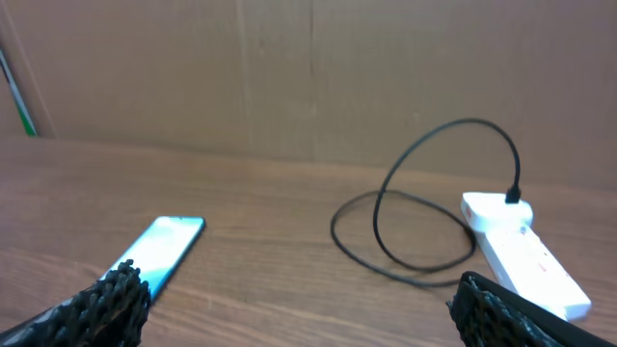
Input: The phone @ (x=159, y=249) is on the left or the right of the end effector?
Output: Left, I think.
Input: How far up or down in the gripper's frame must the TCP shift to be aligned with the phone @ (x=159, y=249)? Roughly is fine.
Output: The gripper should go 18 centimetres down.
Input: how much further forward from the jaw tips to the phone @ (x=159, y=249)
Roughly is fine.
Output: Approx. 24 centimetres.
